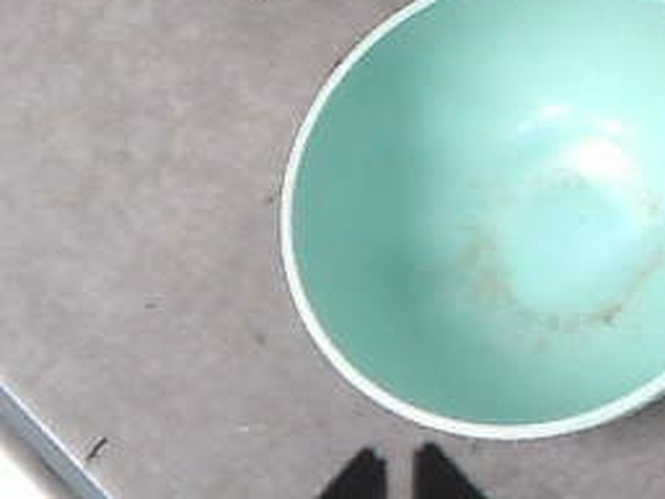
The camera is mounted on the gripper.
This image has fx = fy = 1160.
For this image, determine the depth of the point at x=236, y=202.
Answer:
0.369 m or so.
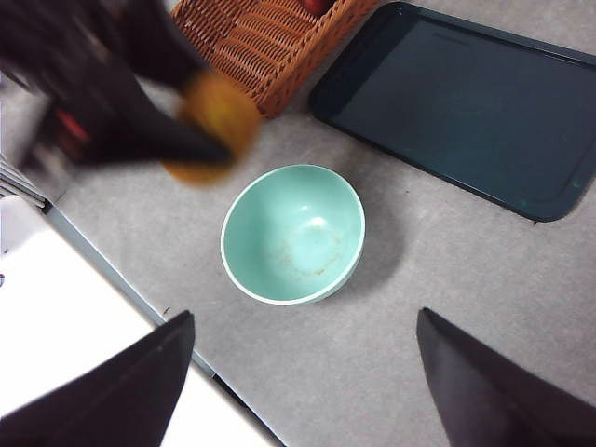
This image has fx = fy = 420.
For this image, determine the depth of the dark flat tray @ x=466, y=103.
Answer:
0.390 m or so.
